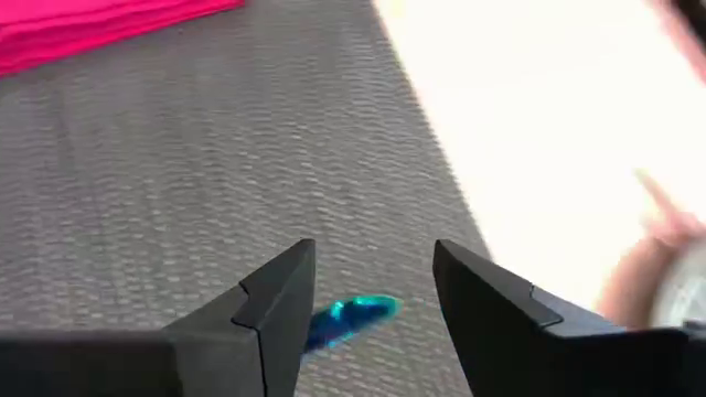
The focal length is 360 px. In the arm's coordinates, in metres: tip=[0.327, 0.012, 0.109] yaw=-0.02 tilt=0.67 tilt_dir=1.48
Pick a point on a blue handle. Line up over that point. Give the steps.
Blue handle: at (352, 315)
Going straight down, the gripper lands at: (357, 286)
Gap right in the image: about -0.004 m
Gap up in the image: about -0.017 m
Image right, in the arm's axes = (cos(yaw), sin(yaw)) = (cos(-0.02), sin(-0.02)) = (1.000, -0.020)
Image up, in the arm's axes = (-sin(yaw), cos(yaw)) = (0.020, 1.000)
Move = gap right * image right + gap up * image up = -0.004 * (1.000, -0.020) + (-0.017) * (0.020, 1.000) = (-0.004, -0.017) m
New position = tip + move = (0.327, 0.012) + (-0.004, -0.017) = (0.323, -0.005) m
Length of the move = sqrt((-0.004)^2 + (-0.017)^2) = 0.017 m
Already lined up (within 0.02 m)? 0.017 < 0.02, so yes
